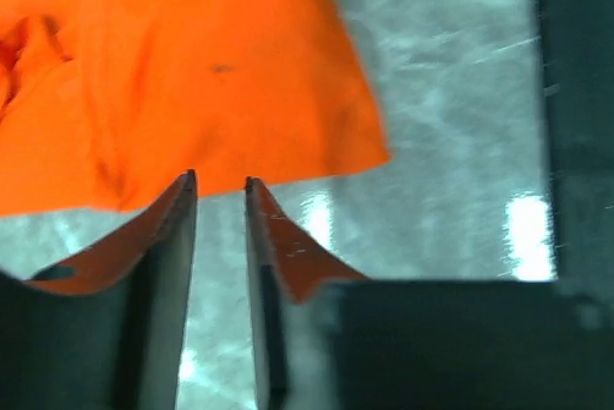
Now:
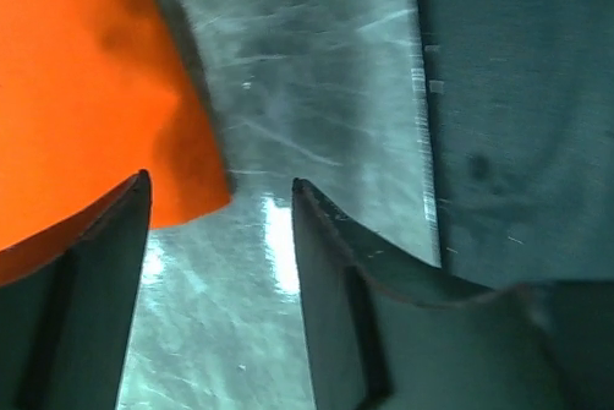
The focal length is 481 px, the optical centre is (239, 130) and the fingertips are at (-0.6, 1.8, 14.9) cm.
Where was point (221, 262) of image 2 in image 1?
[376, 214]
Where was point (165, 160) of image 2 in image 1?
[344, 130]
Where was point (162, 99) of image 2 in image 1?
[344, 88]
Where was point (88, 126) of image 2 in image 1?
[294, 101]
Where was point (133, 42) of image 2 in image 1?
[328, 47]
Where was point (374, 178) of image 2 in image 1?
[501, 153]
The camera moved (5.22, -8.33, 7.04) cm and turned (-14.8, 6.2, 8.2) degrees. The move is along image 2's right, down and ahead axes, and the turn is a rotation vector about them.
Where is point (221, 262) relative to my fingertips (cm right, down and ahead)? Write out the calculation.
In image 1: (376, 214)
Lens distortion: small
With the camera's turn undone = (376, 214) rotated by (14.8, -6.2, -8.2) degrees = (322, 73)
Disparity in y = 73 − 262 = -189 px
Pixels from centre = 73 − 130 = -57 px
Depth = (focal length × move down − pixels from centre × move ahead) / disparity = (481 × (-8.33) − (-57) × 7.04) / (-189) = (-4006.73 − (-401.28)) / (-189) = -3605.45 / (-189) = 19.1 cm
Right of the camera = (x − centre x) × depth / focal length = (221 − 239) × 19.1 / 481 = -0.7 cm
Down from the camera = (y − centre y) × depth / focal length = (262 − 130) × 19.1 / 481 = 5.2 cm
From the fingertips = (right, down, depth) − fingertips = (-0.7, 5.2, 19.1) − (-0.6, 1.8, 14.9) = (-0.1, 3.4, 4.2) cm
Is that point where the fingertips would close? no
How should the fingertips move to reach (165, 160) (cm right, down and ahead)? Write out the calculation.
In image 1: (344, 130)
Lens distortion: small
With the camera's turn undone = (344, 130) rotated by (14.8, -6.2, -8.2) degrees = (283, -7)
Disparity in y = -7 − 160 = -167 px
Pixels from centre = -7 − 130 = -137 px
Depth = (focal length × move down − pixels from centre × move ahead) / disparity = (481 × (-8.33) − (-137) × 7.04) / (-167) = (-4006.73 − (-964.48)) / (-167) = -3042.25 / (-167) = 18.2 cm
Right of the camera = (x − centre x) × depth / focal length = (165 − 239) × 18.2 / 481 = -2.8 cm
Down from the camera = (y − centre y) × depth / focal length = (160 − 130) × 18.2 / 481 = 1.1 cm
From the fingertips = (right, down, depth) − fingertips = (-2.8, 1.1, 18.2) − (-0.6, 1.8, 14.9) = (-2.2, -0.7, 3.3) cm
Is that point where the fingertips would close? no
